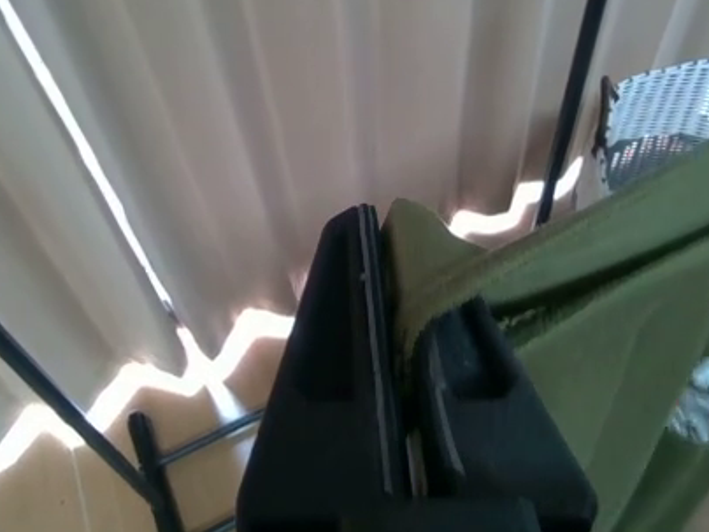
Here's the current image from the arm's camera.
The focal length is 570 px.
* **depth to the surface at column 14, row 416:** 1014 millimeters
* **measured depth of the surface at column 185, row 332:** 1059 millimeters
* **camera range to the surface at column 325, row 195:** 989 millimeters
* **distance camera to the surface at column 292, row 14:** 730 millimeters
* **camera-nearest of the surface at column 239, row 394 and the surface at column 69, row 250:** the surface at column 69, row 250
